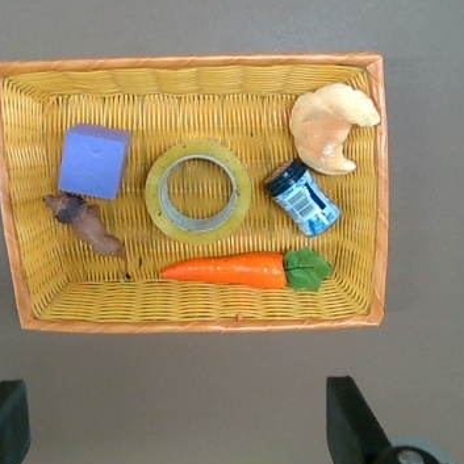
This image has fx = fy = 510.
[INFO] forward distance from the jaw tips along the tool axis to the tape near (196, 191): 424 millimeters.
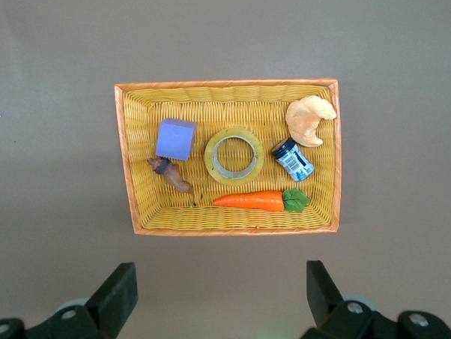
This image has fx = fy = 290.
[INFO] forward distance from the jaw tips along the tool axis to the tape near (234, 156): 430 millimeters.
